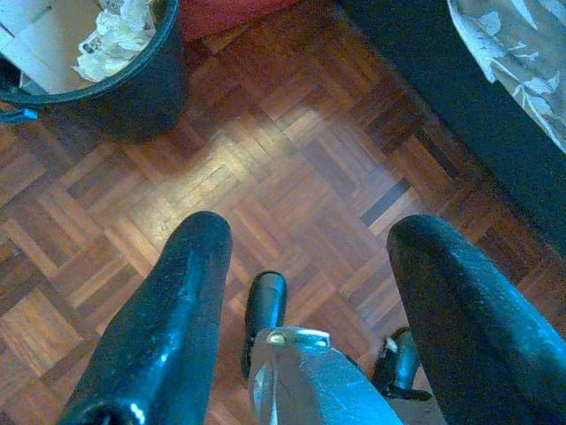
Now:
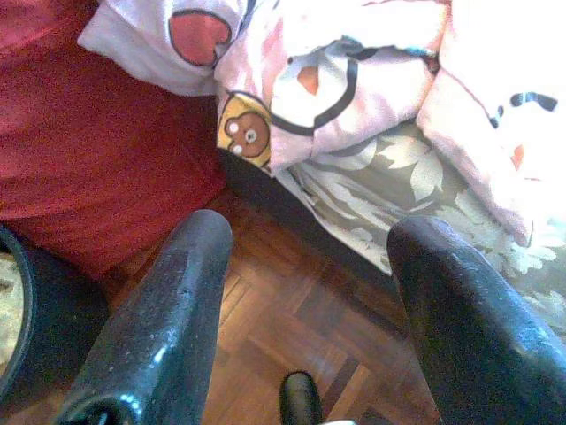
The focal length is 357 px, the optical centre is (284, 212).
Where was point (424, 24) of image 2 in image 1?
out of view
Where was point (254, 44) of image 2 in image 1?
out of view
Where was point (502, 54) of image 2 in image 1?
out of view
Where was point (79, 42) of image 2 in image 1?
out of view
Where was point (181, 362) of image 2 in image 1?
on the gripper
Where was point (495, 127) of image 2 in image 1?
out of view
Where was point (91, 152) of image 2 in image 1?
out of view
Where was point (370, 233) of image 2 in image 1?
[507, 17]
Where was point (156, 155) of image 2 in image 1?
out of view
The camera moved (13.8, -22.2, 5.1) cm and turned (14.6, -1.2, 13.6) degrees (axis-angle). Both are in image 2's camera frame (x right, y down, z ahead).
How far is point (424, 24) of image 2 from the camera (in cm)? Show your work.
In image 1: out of view, so can't triangulate
Depth ≈ 30.3 cm
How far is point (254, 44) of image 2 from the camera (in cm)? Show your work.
In image 1: out of view, so can't triangulate
Depth ≈ 34.0 cm
